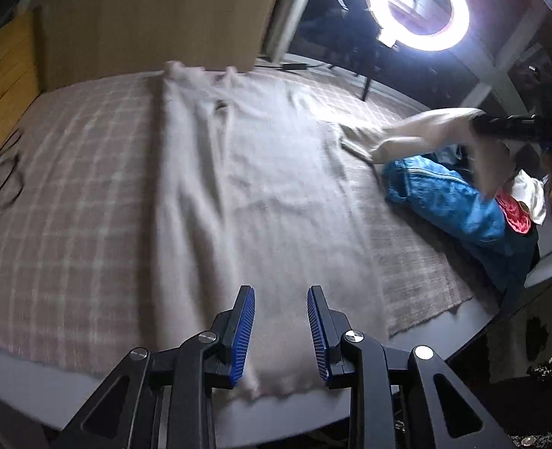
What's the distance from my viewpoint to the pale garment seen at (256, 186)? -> About 27.6 cm.
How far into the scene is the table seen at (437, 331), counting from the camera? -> About 25.4 cm.
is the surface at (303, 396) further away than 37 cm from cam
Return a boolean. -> False
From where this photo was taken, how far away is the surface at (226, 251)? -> About 22.5 cm.
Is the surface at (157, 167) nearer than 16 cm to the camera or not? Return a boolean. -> False
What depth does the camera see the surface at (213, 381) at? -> About 6.3 cm.
